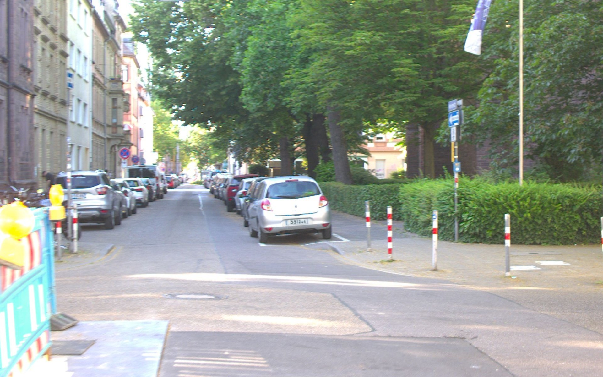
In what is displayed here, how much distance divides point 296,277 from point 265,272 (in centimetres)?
105

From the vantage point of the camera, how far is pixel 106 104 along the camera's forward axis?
74215mm

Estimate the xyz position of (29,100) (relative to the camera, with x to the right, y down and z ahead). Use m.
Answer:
(-10.19, -3.15, 40.61)

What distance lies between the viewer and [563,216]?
21.1 meters

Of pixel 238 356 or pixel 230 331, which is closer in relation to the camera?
pixel 238 356

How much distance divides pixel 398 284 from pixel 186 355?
22.7 ft

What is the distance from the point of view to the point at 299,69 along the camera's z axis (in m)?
35.4

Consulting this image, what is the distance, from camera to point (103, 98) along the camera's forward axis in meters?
70.6

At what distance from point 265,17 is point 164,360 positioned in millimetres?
35336

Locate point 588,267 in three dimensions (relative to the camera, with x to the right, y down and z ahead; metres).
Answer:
(4.74, 1.35, 17.66)

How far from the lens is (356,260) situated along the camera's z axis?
1958cm

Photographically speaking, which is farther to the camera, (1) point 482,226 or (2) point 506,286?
(1) point 482,226

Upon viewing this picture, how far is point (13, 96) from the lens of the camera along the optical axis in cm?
3817

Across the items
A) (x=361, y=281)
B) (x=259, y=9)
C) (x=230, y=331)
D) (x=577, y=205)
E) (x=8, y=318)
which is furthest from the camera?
(x=259, y=9)

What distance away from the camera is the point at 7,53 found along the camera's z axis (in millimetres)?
37101

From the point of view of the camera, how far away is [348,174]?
4417 cm

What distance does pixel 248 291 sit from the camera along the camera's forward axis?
1313cm

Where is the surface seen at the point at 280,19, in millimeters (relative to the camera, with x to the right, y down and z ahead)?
(-660, -5831, 38100)

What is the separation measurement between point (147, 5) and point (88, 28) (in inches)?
152

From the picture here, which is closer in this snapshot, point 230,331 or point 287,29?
point 230,331

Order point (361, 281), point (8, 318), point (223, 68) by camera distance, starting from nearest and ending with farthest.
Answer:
1. point (8, 318)
2. point (361, 281)
3. point (223, 68)

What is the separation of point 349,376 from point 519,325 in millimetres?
3353

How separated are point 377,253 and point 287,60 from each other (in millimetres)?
18185
